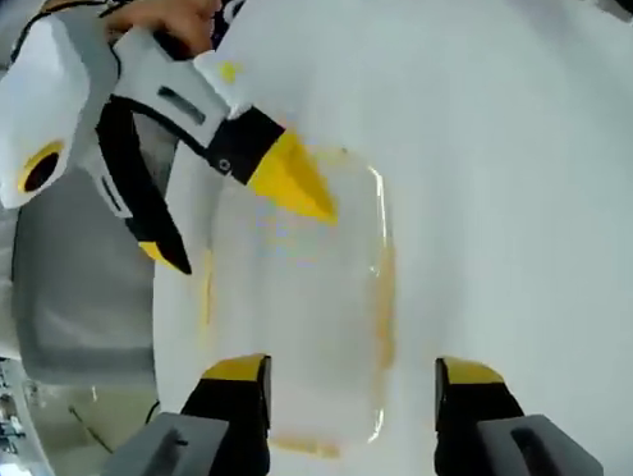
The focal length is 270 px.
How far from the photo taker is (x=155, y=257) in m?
0.172

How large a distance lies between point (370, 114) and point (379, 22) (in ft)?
0.546

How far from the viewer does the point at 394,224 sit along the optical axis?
0.208 m

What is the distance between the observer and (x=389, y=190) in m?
0.214

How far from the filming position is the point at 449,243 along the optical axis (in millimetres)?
192

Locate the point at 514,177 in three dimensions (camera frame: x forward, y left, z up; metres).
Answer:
(0.184, -0.169, 0.054)

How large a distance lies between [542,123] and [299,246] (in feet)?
0.887

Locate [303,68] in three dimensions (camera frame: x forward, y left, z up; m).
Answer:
(0.271, 0.020, 0.197)

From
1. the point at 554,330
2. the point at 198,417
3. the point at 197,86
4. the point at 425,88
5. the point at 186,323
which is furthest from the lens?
the point at 186,323

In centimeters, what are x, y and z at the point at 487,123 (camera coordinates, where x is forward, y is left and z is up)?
(20.0, -15.6, 10.9)

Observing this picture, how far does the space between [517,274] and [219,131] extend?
0.727 feet

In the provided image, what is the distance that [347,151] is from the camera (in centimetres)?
23.2

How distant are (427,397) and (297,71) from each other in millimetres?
353

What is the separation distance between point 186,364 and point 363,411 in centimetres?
18.3

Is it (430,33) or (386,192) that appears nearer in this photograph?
(386,192)

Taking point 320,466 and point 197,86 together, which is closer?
point 197,86

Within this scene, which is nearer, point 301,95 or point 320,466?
point 320,466

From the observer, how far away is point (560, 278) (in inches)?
6.15

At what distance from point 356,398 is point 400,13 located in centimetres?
44.3

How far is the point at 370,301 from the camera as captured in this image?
201 mm

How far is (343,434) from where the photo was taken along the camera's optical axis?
0.184m

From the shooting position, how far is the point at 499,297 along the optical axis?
0.172 m

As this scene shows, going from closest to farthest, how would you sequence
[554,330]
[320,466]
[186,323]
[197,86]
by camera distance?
[197,86] < [554,330] < [320,466] < [186,323]
